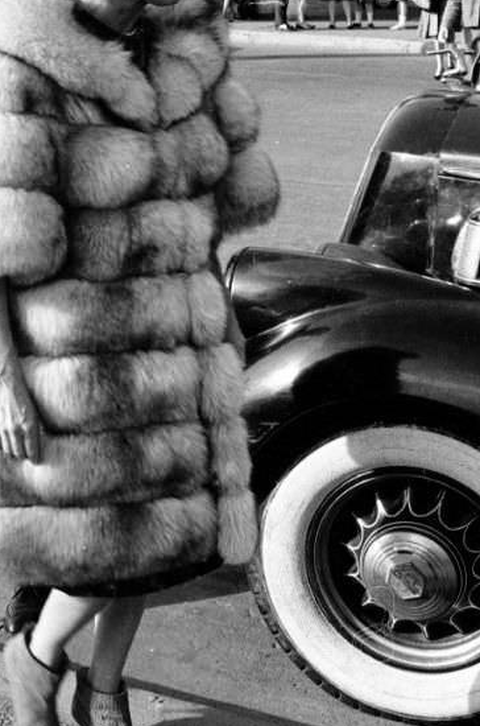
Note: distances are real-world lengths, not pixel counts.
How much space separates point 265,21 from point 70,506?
21721 mm

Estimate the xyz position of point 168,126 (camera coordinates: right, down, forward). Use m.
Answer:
(-0.14, -0.45, 2.44)

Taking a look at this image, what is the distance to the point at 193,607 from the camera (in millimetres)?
3551

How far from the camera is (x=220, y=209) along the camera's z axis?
2.64 metres

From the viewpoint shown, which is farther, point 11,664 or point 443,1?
point 443,1

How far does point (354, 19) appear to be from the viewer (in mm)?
22997

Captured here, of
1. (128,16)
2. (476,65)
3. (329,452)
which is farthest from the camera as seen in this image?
(476,65)

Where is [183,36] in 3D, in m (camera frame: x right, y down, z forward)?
(-0.11, -0.64, 2.53)

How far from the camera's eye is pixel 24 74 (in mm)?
2254

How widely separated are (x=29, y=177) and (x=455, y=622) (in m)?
1.41

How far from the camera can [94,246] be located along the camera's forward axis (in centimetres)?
234

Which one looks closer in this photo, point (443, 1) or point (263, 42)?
point (443, 1)

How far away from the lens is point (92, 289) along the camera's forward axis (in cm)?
234

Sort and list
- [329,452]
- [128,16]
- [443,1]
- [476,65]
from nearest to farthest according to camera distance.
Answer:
[128,16], [329,452], [476,65], [443,1]

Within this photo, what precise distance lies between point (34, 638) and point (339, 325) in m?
0.93

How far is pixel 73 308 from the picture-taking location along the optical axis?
2.33 m

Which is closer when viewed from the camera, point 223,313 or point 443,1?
point 223,313

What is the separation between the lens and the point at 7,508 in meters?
2.45

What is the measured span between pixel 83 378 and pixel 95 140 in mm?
429

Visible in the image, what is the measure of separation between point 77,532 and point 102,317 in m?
0.40

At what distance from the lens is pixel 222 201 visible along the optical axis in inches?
104

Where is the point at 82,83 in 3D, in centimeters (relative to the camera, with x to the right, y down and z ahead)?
(-28, -50, 230)

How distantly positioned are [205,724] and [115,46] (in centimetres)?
146
